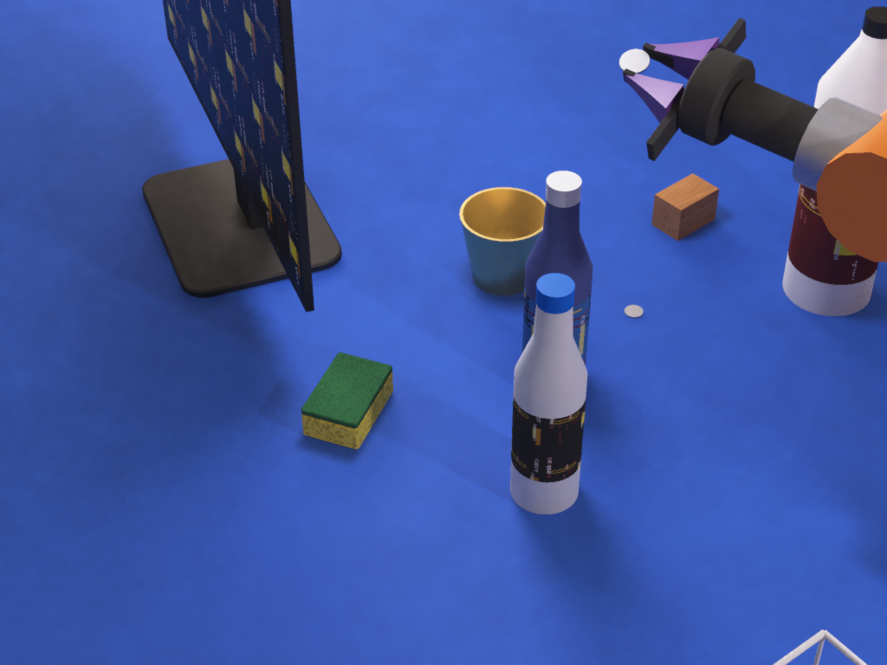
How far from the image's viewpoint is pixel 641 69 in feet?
3.916

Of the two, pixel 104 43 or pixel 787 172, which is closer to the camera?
pixel 787 172

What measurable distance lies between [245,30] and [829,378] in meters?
0.630

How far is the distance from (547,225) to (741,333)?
28.7 centimetres

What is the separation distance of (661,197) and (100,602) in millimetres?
716

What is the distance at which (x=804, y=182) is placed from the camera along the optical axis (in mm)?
1126

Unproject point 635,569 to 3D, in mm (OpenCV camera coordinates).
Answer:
(160, 197, 1290)

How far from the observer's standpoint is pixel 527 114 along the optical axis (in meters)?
1.811

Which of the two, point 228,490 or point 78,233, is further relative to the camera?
point 78,233

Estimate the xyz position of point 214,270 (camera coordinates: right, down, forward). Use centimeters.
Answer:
(-23.3, -6.3, 157.7)

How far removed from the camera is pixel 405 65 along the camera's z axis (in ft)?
6.217

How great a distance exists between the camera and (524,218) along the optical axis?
1.573m

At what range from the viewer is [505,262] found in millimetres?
1522

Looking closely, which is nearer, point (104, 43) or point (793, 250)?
point (793, 250)

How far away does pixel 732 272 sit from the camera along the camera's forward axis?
5.208 ft

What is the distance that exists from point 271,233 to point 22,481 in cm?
32.5

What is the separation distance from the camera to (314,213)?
5.413 ft
